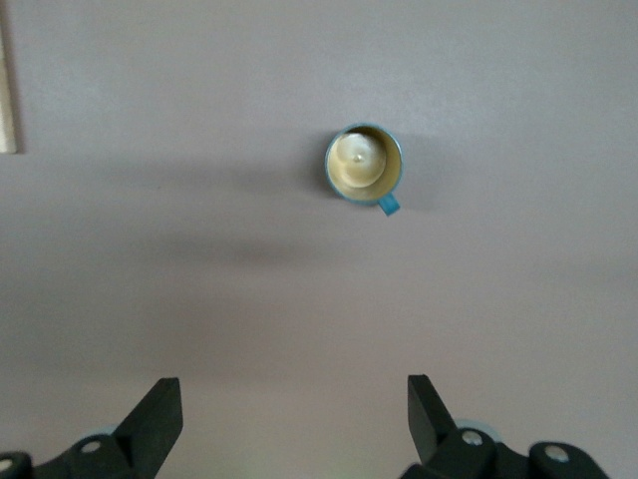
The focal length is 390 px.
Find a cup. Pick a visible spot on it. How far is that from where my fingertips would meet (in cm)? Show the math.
Where the fingertips would meet: at (295, 381), depth ≈ 16.4 cm
Cup: at (364, 162), depth ≈ 48.7 cm
Ahead = object depth − fingertip depth = 48.7 − 16.4 = 32.3 cm
Right of the fingertips ≈ 6.5 cm
Down from the fingertips ≈ -15.9 cm
Straight-line distance = √(ahead² + right² + down²) = √(32.3² + 6.5² + (-15.9)²) = 36.6 cm
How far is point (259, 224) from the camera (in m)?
0.514
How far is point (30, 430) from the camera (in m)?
0.611
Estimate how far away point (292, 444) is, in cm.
60.5
